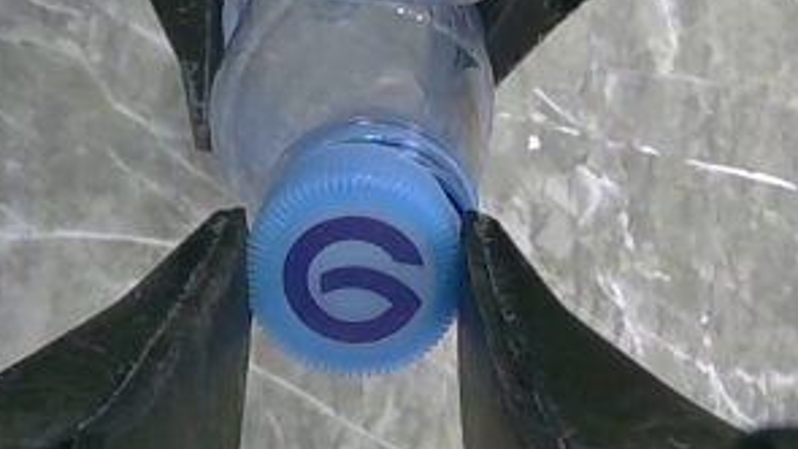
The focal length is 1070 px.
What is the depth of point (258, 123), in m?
0.152
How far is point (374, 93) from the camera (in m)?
0.148
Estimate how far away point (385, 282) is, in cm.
14.4
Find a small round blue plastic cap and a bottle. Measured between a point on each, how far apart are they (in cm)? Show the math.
Small round blue plastic cap: pixel (355, 236), depth ≈ 14.1 cm
Bottle: pixel (350, 106), depth ≈ 14.8 cm
Gap across the image ≈ 1.7 cm
Depth gap = 14.8 − 14.1 = 0.7 cm
Straight-line distance = √(gap across the image² + depth gap²) = √(1.7² + 0.7²) = 1.8 cm
